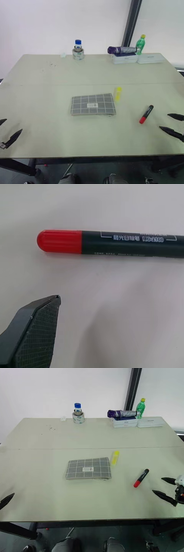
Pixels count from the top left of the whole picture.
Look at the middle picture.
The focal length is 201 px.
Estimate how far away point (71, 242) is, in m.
0.139
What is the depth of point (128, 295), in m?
0.135
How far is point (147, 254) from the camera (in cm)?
15.2
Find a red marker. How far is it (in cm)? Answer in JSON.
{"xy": [115, 244], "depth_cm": 14.4}
